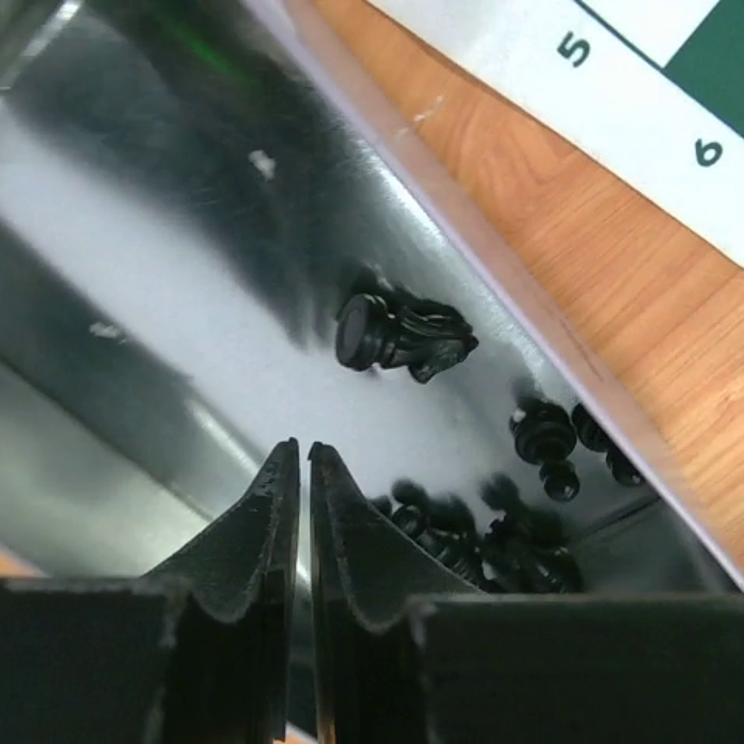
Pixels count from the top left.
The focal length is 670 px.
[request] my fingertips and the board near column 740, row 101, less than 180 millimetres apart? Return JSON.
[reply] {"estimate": true}
